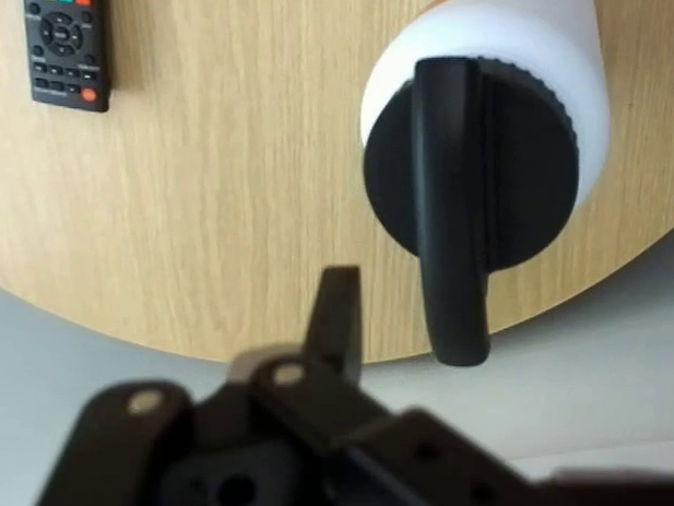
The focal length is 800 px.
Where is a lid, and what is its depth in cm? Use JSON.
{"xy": [473, 139], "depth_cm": 21.9}
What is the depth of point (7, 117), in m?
0.550
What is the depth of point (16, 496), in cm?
62.6
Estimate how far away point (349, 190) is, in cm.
53.4
